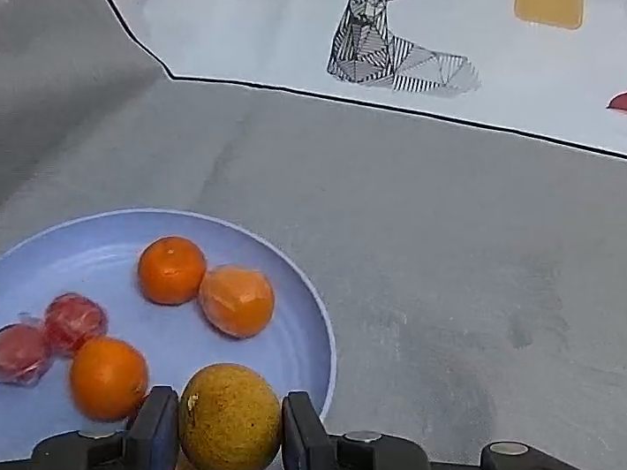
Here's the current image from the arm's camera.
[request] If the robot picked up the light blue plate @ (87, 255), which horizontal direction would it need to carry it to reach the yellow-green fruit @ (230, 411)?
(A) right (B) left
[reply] A
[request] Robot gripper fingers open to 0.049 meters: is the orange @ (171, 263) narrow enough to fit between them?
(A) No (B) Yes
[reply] B
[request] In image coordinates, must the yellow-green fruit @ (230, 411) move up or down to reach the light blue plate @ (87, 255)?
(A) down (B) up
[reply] B
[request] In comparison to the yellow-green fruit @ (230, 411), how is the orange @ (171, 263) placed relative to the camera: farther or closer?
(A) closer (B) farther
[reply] B
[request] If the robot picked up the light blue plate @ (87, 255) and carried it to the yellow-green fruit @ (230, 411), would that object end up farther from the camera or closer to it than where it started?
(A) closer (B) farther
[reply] A
